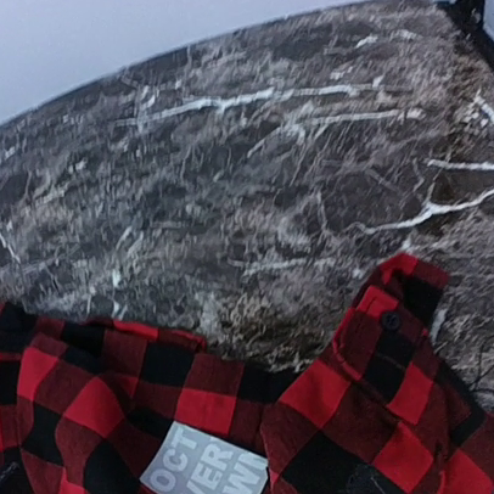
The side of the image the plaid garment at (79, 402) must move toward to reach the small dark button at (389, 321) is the right.
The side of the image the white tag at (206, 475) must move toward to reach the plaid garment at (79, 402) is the left.
